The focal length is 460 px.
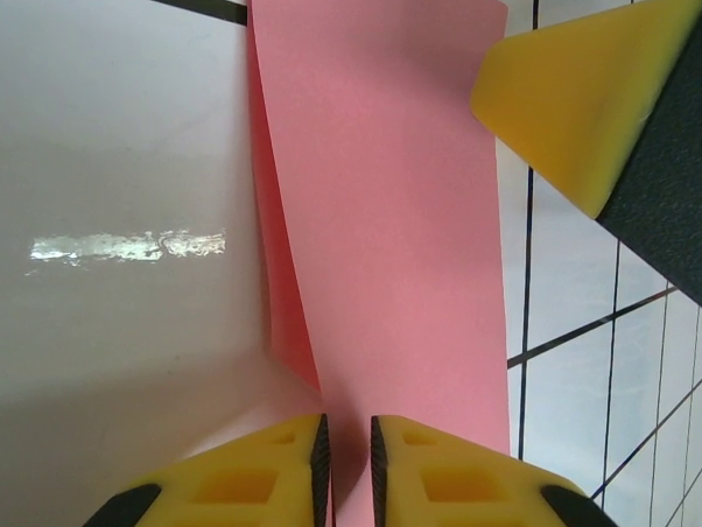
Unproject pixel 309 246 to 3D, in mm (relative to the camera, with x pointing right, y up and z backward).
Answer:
(-9, 4, -105)

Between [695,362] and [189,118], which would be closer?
[189,118]

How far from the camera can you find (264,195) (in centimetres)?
9.9

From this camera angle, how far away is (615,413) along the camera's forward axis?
0.268 metres

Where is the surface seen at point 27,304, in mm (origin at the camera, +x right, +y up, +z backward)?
(-52, -7, -72)

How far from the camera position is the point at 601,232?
0.230 m

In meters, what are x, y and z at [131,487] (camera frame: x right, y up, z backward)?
(-0.030, -0.031, -0.062)

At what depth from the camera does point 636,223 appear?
7.7 cm

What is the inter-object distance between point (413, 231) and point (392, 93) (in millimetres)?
36

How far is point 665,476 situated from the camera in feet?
1.178

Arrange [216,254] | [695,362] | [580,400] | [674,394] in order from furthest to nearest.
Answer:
[695,362]
[674,394]
[580,400]
[216,254]

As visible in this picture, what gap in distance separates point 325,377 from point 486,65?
0.077 metres

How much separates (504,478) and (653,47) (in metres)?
0.067

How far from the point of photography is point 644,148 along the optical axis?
0.073 metres

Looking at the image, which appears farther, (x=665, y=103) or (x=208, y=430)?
(x=208, y=430)

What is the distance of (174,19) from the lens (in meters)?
0.084

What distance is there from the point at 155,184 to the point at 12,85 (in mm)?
25

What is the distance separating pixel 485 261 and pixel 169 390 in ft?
0.342

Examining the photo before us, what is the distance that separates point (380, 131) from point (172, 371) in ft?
0.244

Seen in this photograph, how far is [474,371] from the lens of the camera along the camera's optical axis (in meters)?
0.151

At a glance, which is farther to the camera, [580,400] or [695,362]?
[695,362]

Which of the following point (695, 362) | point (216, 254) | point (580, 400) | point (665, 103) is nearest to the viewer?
point (665, 103)

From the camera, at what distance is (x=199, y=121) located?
0.292 feet
